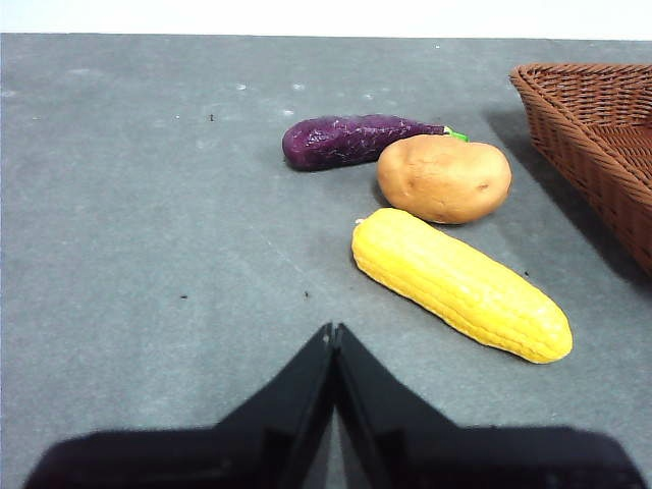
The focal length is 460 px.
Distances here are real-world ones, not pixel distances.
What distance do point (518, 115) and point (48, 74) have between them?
1.716 feet

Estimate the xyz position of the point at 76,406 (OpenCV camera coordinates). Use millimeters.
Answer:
(-119, 75, 215)

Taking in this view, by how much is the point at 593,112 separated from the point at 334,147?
0.921 feet

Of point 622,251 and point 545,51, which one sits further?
point 545,51

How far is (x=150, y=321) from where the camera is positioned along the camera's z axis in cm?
25.7

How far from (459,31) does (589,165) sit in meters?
0.481

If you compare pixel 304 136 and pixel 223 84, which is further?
pixel 223 84

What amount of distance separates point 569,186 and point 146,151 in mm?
365

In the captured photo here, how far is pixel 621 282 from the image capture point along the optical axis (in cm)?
30.6

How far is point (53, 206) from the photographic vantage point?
1.087ft

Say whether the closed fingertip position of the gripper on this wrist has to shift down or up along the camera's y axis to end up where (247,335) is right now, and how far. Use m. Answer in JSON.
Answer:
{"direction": "down", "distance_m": 0.022}

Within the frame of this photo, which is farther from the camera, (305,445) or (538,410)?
(538,410)

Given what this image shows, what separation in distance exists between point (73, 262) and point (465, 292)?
0.771ft

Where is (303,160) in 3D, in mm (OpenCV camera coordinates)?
(-25, -69, 376)

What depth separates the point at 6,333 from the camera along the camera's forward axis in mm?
245

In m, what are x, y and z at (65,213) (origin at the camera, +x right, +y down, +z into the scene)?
(-0.188, -0.023, 0.327)

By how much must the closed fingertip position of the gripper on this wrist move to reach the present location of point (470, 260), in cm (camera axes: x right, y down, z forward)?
(7.5, -1.9, 12.0)

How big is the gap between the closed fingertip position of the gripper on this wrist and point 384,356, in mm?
122

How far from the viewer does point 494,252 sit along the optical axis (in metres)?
0.323

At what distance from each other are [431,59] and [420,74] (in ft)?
0.215

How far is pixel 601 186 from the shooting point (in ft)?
1.064

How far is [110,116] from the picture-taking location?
44.7 cm

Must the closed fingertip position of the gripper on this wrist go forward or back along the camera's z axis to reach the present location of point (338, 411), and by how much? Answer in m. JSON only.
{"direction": "back", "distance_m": 0.020}

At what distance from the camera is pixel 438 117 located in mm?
492

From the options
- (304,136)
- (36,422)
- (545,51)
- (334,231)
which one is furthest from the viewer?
(545,51)

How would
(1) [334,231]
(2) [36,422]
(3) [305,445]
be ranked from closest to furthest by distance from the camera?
1. (3) [305,445]
2. (2) [36,422]
3. (1) [334,231]

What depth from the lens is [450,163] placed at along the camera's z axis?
30.8 centimetres
